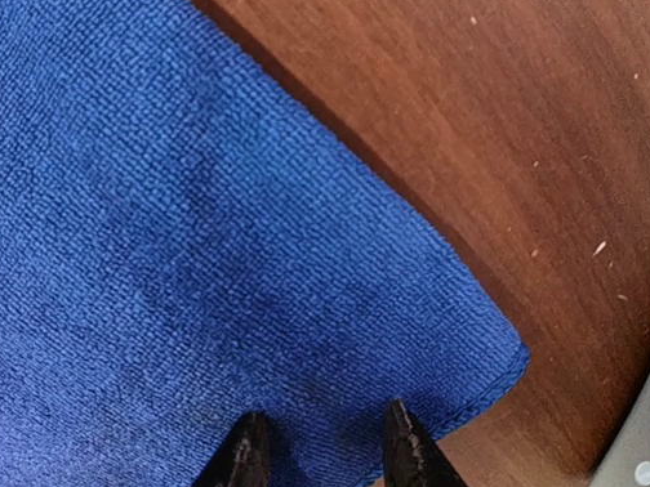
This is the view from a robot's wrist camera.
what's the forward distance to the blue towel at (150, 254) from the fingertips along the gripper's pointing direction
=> I'd say 0.007 metres.
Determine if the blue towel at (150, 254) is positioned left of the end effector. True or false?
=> true
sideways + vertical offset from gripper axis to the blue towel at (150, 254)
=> It's 0.035 metres to the left and 0.045 metres up in the gripper's frame.
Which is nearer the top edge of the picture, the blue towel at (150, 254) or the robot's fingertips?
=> The blue towel at (150, 254) is nearer the top of the picture than the robot's fingertips.
